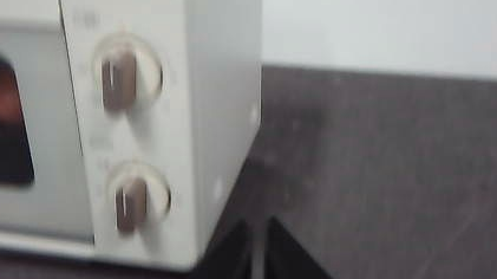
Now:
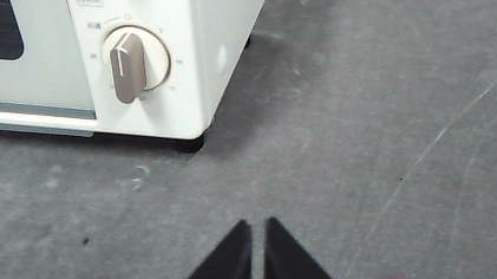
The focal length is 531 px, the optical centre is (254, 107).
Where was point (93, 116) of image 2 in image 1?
[92, 244]
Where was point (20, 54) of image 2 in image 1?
[29, 183]
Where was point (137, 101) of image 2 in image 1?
[136, 233]
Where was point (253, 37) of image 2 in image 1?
[247, 161]
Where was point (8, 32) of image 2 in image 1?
[22, 164]
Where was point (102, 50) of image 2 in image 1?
[108, 186]
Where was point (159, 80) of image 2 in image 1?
[159, 216]
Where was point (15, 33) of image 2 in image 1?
[28, 166]
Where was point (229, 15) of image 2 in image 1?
[226, 150]
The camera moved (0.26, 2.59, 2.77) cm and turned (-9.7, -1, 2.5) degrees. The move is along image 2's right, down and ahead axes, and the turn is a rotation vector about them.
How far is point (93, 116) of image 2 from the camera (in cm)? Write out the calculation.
Same point in image 1: (92, 244)
Lens distortion: small
Without the rotation = (92, 244) rotated by (9.7, 1, -2.5) degrees = (111, 157)
Disparity in y = 157 - 116 = 41 px
Pixels from centre = 157 - 107 = 50 px
Depth = (focal length · move down - pixels from centre · move ahead) / disparity = (531 · 2.59 - 50 · 2.77) / 41 = (1375.29 - 138.5) / 41 = 1236.79 / 41 = 30.2 cm
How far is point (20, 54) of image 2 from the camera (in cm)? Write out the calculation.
Same point in image 1: (29, 183)
Lens distortion: small
Without the rotation = (29, 183) rotated by (9.7, 1, -2.5) degrees = (44, 102)
Disparity in y = 102 - 54 = 48 px
Pixels from centre = 102 - 107 = -5 px
Depth = (focal length · move down - pixels from centre · move ahead) / disparity = (531 · 2.59 - (-5) · 2.77) / 48 = (1375.29 - (-13.85)) / 48 = 1389.14 / 48 = 28.9 cm
